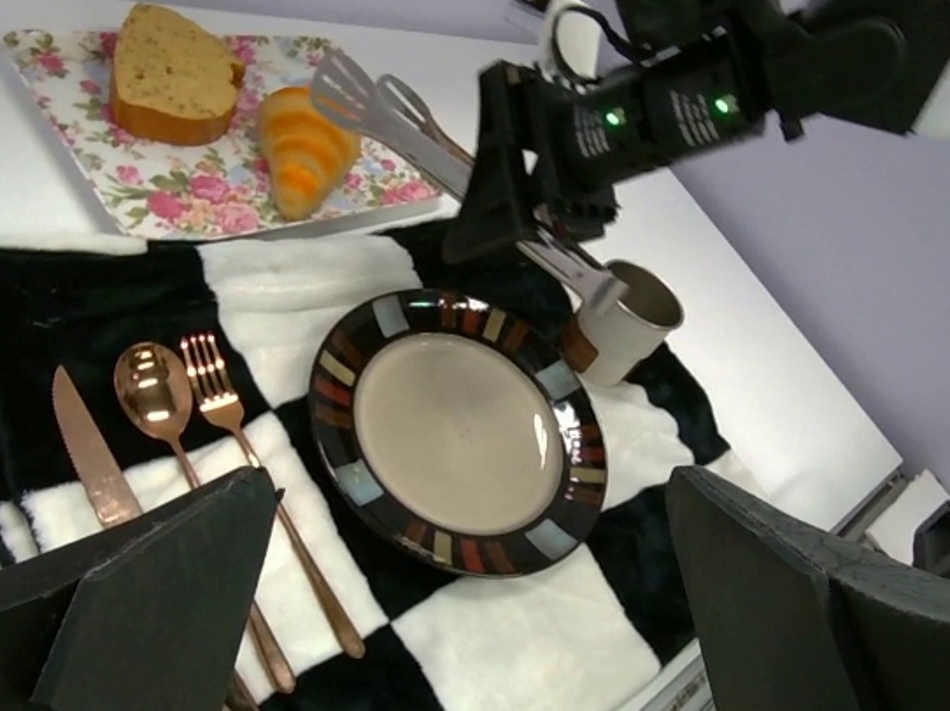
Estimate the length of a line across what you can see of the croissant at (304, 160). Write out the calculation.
True span ≈ 8.7 cm
Edges: (258, 116), (333, 189)
Span in pixels = √((333 - 258)² + (189 - 116)²) = 105 px
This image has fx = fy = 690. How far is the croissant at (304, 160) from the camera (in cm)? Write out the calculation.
Distance from the camera = focal length × true span / span in pixels = 690 × 8.7 / 105 = 57.2 cm
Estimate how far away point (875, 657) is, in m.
0.069
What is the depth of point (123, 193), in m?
0.474
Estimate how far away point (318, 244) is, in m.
0.502
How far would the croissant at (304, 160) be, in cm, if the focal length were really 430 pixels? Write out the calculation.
Distance from the camera = focal length × true span / span in pixels = 430 × 8.7 / 105 = 35.6 cm
